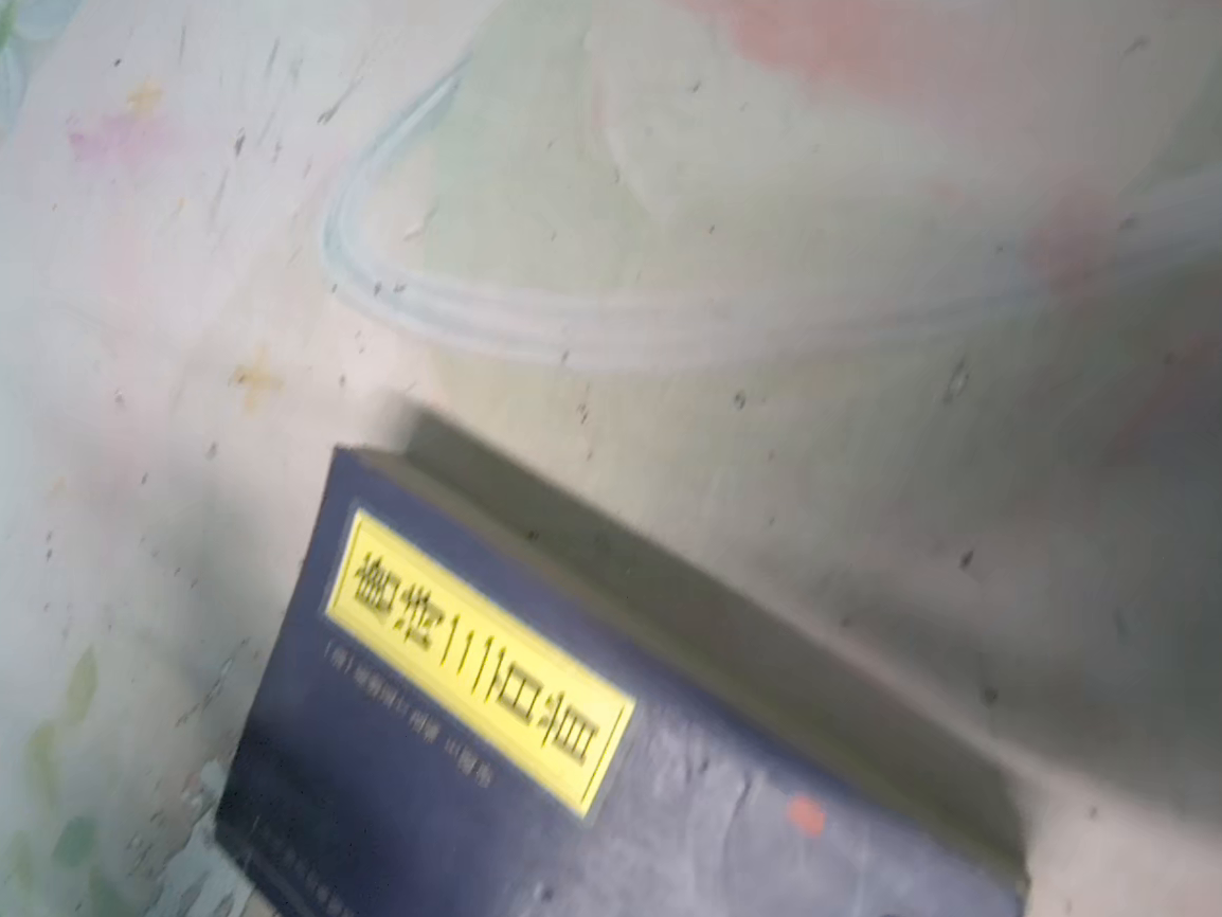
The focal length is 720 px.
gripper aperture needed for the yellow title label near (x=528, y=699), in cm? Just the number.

2.7

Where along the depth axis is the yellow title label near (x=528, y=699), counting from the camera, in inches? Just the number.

6.5

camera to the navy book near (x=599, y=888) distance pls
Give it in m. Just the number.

0.157

